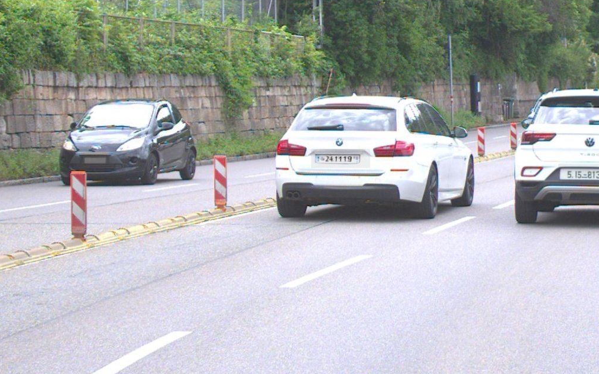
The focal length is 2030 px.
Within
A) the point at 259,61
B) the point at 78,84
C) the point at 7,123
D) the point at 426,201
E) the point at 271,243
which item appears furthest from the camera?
the point at 259,61

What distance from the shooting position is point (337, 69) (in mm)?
62365

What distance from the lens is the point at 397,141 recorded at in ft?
74.5

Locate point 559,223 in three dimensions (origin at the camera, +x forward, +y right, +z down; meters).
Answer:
(23.61, 3.04, 0.43)

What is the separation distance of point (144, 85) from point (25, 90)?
22.5 feet

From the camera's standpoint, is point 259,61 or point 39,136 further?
point 259,61

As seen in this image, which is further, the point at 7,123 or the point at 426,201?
the point at 7,123

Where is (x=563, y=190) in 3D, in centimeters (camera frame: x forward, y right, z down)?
(2208, 289, 4)

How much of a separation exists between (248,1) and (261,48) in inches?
373

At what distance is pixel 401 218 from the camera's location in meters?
24.3

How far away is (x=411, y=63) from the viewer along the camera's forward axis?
68.5 metres

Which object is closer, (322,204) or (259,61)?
(322,204)

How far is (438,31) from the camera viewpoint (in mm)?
70206

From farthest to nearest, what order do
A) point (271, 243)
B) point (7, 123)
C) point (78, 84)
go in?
1. point (78, 84)
2. point (7, 123)
3. point (271, 243)

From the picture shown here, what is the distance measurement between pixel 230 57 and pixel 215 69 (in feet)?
4.03

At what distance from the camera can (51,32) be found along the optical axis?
3636cm

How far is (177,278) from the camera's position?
16769 mm

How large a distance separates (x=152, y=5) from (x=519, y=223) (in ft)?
86.1

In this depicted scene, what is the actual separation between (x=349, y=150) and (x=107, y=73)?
61.2ft

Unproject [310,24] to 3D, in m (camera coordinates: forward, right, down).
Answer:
(64.49, 0.36, -5.15)

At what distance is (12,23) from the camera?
3538cm

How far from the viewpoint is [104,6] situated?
41.2 m

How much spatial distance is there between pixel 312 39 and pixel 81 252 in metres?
39.3
